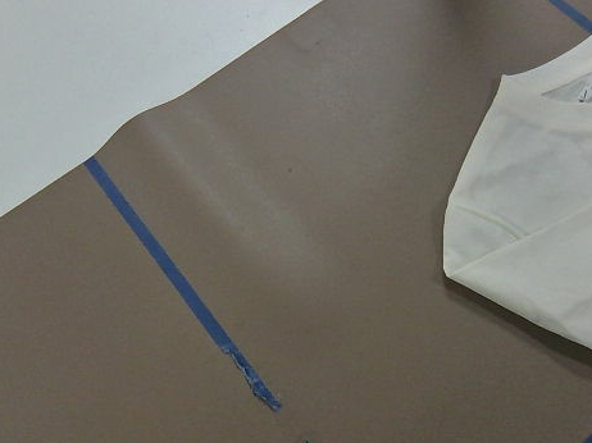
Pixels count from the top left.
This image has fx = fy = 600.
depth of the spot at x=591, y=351 About 0.398 m.
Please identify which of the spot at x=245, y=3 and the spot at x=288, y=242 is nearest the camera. The spot at x=288, y=242.
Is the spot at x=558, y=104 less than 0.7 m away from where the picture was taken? Yep.
